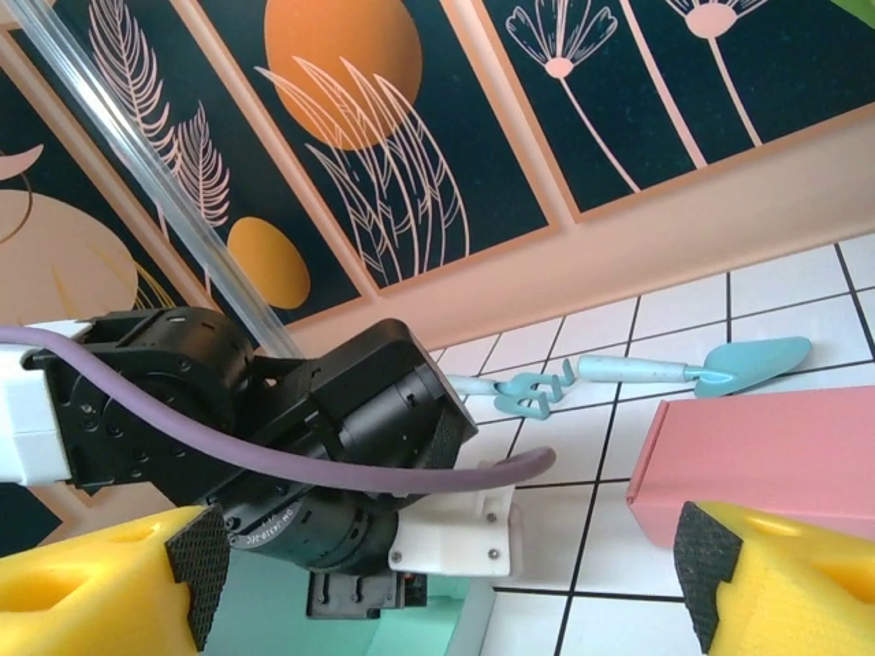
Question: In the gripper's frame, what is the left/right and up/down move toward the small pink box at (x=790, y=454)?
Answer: Right by 0.204 metres / down by 0.130 metres

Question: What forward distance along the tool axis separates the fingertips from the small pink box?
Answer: 0.181 metres

